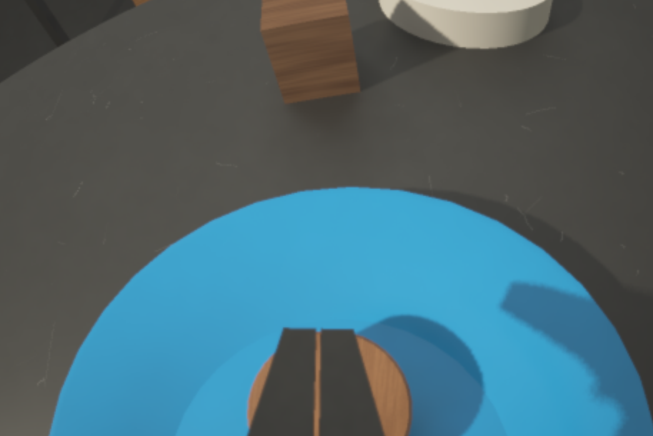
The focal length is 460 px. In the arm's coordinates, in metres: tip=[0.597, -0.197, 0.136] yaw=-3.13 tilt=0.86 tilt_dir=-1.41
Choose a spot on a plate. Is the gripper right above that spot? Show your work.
Plate: at (475, 355)
Going straight down, the gripper lands at: (339, 376)
Offset right in the picture ≈ 0.044 m
Offset up in the picture ≈ 0.009 m
Picture right, in the arm's axes = (cos(yaw), sin(yaw)) = (cos(-3.13), sin(-3.13)) = (-1.000, -0.012)
Picture up, in the arm's axes = (-sin(yaw), cos(yaw)) = (0.012, -1.000)
Move = offset right * picture right + offset up * picture up = 0.044 * (-1.000, -0.012) + 0.009 * (0.012, -1.000) = (-0.044, -0.010) m
Goal = tip + move = (0.597, -0.197) + (-0.044, -0.010) = (0.553, -0.207) m
Distance to move = sqrt((-0.044)^2 + (-0.010)^2) = 0.045 m
Lined up (within 0.02 m)? 0.045 >= 0.02, so no
